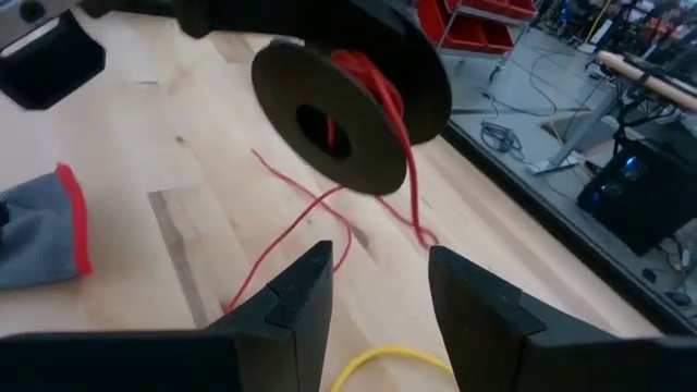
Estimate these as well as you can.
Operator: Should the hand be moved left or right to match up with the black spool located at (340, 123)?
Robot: Left.
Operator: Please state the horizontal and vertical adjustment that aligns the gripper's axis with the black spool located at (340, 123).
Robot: Left by 14 millimetres, up by 37 millimetres.
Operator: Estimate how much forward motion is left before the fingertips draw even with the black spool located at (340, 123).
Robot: Roughly 26 millimetres.
